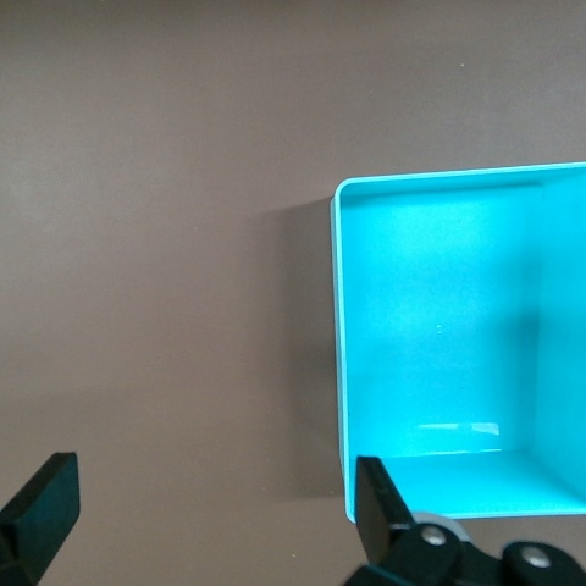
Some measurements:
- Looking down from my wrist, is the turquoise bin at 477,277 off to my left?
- Nope.
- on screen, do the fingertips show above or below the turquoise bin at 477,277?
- The fingertips appear below the turquoise bin at 477,277 in the photo.
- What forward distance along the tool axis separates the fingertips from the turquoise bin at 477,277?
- The forward distance from the fingertips along the tool axis to the turquoise bin at 477,277 is 0.340 meters.
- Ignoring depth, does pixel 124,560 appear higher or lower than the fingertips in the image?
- In the image, pixel 124,560 appears lower than the fingertips.
